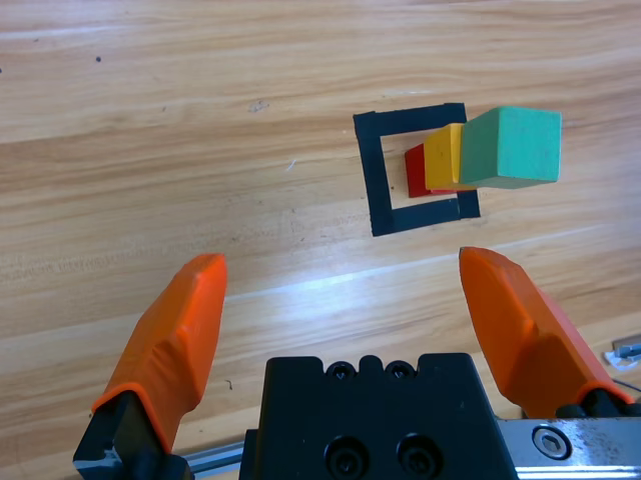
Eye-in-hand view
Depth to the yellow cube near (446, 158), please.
10.6 inches
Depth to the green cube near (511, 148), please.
8.8 inches
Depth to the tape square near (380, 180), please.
13.1 inches
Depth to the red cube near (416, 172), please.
12.7 inches
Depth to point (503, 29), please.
13.9 inches
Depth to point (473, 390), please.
2.9 inches
